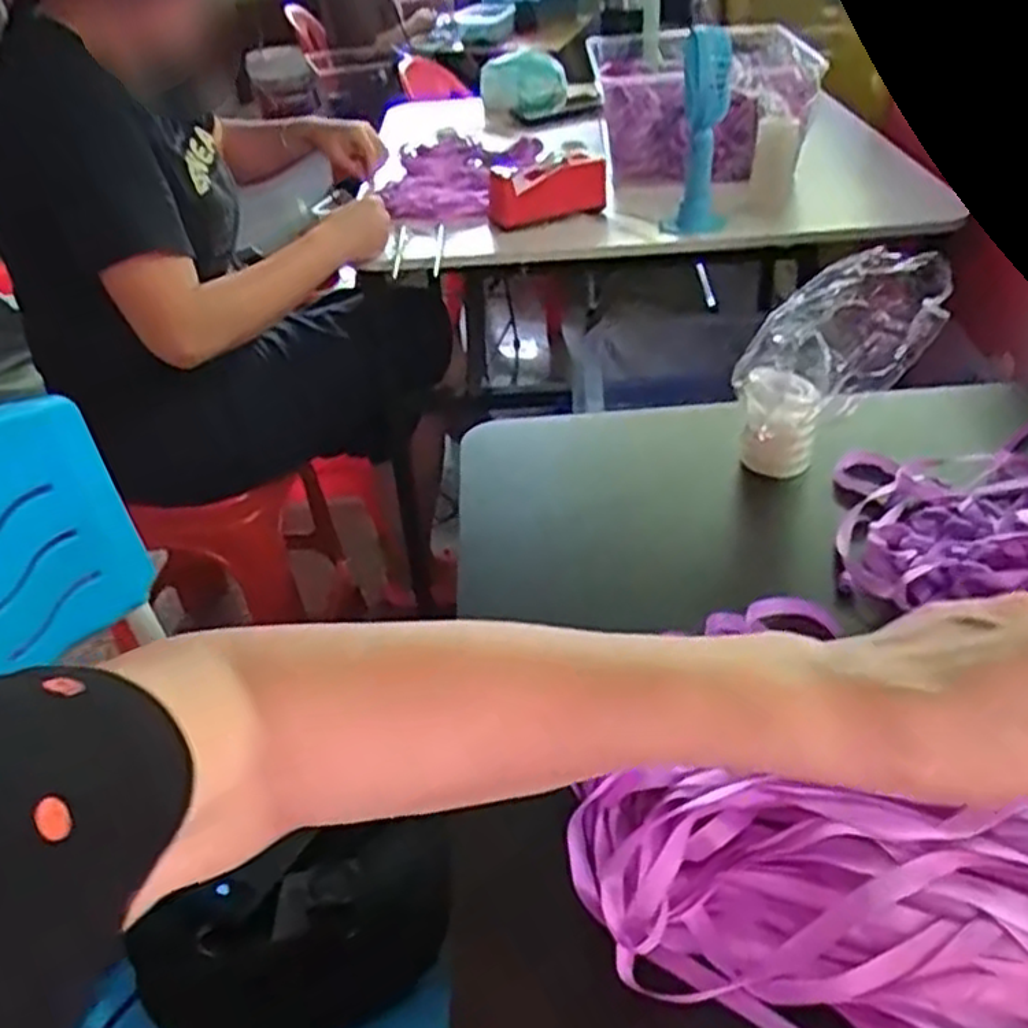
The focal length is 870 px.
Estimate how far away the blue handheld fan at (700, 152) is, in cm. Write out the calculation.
Edge pixels: (717, 26), (689, 235)
Actual size: about 25.9 cm
Size in pixels = sqrt((717 - 689)^2 + (235 - 26)^2) = 211 px
Depth = focal length * actual size / size in pixels = 870 * 25.9 / 211 = 106.8 cm
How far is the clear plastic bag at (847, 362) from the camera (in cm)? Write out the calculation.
Edge pixels: (740, 462), (949, 263)
Actual size: about 18.5 cm
Size in pixels = sqrt((949 - 740)^2 + (462 - 263)^2) = 289 px
Depth = focal length * actual size / size in pixels = 870 * 18.5 / 289 = 55.7 cm
